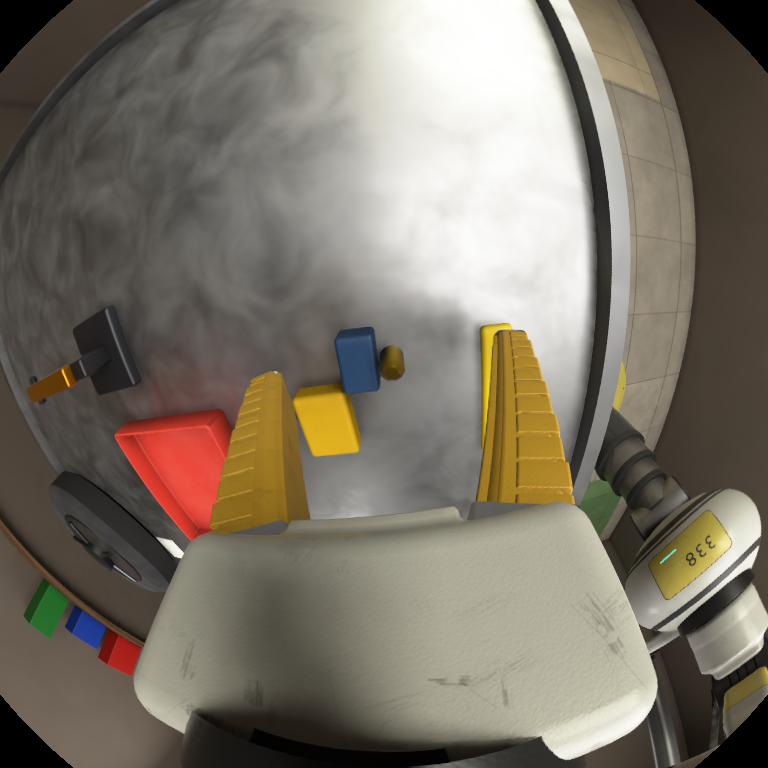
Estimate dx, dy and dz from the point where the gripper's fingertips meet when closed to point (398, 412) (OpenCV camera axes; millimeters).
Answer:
(9, 29, 62)

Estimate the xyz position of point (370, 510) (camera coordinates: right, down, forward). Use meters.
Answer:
(-0.014, 0.129, 0.286)

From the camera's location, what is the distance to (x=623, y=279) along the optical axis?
157mm

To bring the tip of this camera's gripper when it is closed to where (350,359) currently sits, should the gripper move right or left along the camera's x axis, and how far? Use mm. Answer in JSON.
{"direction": "left", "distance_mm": 24}

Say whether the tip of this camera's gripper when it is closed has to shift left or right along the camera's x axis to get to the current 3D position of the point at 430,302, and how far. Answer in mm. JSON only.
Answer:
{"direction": "right", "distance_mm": 28}

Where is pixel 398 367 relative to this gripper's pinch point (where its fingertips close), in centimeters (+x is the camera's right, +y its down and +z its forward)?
(0.6, -0.2, 0.5)

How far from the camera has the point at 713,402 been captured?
793 millimetres

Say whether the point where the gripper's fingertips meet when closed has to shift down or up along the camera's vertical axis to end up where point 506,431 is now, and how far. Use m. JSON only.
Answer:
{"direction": "down", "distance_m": 0.021}

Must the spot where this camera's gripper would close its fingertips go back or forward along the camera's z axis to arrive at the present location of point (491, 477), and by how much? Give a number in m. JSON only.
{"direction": "back", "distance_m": 0.100}

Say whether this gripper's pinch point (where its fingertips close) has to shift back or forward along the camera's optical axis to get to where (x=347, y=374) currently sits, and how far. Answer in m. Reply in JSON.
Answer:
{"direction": "forward", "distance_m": 0.023}

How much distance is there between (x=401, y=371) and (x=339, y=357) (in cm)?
4.1

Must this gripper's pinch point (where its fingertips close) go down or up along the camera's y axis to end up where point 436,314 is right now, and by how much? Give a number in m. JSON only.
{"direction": "up", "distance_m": 0.039}

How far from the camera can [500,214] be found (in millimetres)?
161

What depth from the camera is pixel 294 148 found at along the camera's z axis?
0.142m

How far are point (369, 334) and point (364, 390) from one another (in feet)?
0.125

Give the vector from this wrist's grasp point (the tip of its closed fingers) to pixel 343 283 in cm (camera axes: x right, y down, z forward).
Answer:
(-2.9, -5.8, 1.7)

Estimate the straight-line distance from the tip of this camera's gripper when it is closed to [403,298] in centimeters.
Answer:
5.4

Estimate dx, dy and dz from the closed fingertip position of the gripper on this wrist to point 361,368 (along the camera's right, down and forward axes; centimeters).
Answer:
(-1.7, -0.2, 2.1)

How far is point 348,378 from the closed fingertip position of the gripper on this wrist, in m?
0.035
